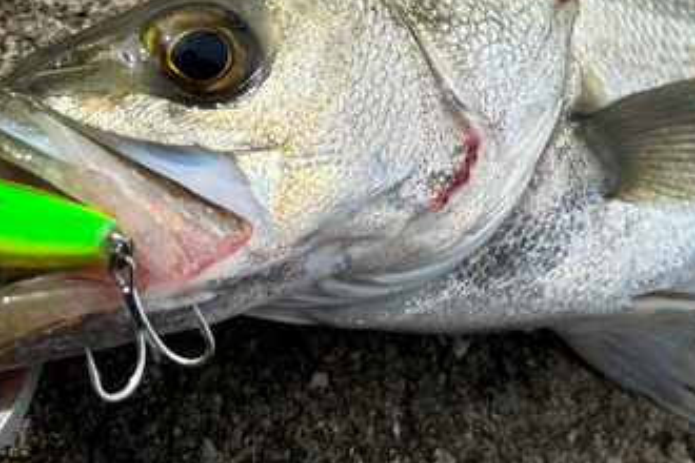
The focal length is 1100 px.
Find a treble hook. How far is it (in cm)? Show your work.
Location: (142, 325)
Edges: (123, 236), (131, 394)
Apparent span = √((131 − 123)² + (394 − 236)²) = 158 px
Actual span ≈ 3.6 cm
Depth = focal length × actual span / apparent span = 1100 × 3.6 / 158 = 25.1 cm
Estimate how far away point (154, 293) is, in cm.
26.2
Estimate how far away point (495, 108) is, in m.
0.299
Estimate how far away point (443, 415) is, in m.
0.358
